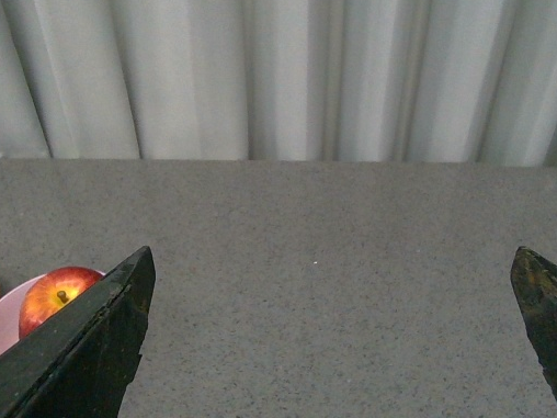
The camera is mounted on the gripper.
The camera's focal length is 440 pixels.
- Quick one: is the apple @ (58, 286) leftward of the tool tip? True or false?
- True.
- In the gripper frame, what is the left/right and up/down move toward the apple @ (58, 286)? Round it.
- 0.19 metres to the left, 0.18 metres down.
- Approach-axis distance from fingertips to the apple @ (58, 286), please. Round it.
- 0.17 metres.
